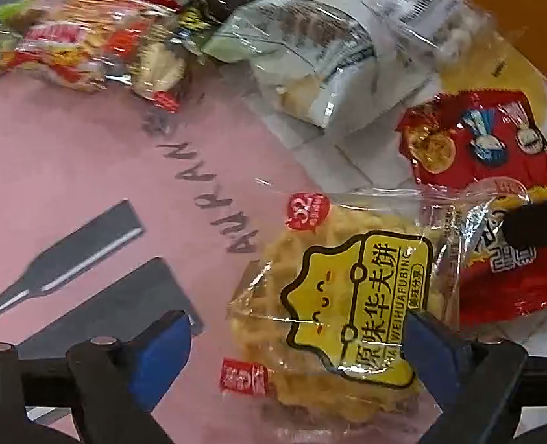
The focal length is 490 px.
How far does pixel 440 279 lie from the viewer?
6.47 inches

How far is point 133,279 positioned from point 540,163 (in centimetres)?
19.7

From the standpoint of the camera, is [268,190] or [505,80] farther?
[505,80]

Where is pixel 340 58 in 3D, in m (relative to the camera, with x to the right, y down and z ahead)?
(0.031, -0.077, 0.218)

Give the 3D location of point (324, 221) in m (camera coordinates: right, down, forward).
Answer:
(0.019, 0.000, 0.182)

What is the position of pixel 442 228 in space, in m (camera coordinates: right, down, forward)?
(0.063, 0.003, 0.173)

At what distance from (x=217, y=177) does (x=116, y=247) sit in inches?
2.41

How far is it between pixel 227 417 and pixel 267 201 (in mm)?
103

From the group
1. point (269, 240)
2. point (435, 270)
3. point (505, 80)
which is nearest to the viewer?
point (435, 270)

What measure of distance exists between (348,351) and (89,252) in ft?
0.446

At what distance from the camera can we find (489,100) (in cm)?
21.7

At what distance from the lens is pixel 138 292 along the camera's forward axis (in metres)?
0.216

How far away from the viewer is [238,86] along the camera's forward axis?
0.271m

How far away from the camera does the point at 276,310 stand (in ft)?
0.568

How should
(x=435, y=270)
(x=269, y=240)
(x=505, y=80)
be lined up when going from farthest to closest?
(x=505, y=80) → (x=269, y=240) → (x=435, y=270)

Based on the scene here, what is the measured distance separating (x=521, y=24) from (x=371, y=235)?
0.205 m

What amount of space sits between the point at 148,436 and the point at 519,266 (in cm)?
16.0

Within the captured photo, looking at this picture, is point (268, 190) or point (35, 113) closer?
point (268, 190)

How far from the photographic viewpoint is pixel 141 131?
259mm

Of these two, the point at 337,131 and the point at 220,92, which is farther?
the point at 220,92

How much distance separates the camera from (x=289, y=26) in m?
0.229

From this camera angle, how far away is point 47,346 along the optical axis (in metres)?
0.205

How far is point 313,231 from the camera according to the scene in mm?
181
